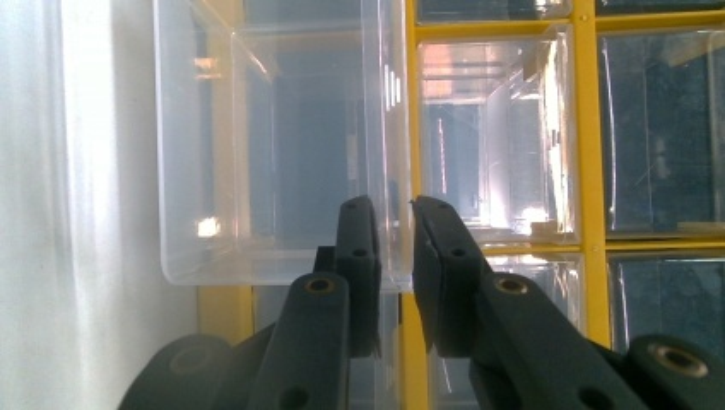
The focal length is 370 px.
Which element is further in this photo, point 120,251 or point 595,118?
point 595,118

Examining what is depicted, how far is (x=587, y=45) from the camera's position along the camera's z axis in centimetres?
19.7

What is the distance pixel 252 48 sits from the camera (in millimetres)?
171

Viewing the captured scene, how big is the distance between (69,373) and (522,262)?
199 mm

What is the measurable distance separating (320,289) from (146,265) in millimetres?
117

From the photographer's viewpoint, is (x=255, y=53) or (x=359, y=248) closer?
(x=359, y=248)

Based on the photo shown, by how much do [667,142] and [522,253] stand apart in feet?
0.378

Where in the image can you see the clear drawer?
(274, 154)

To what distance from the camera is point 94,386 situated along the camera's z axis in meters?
0.124

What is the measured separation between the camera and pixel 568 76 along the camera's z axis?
20.0 cm

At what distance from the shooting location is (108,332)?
13.1 centimetres

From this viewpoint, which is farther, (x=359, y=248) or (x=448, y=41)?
(x=448, y=41)

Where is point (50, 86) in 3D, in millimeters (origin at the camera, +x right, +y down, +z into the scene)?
(-95, -36, 112)

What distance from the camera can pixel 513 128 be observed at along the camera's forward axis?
8.03 inches

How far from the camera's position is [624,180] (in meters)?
0.216

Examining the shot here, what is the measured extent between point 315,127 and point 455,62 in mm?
91

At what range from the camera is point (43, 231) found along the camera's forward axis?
109 mm

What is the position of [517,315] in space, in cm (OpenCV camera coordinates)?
(2.6, 1.9, 6.2)
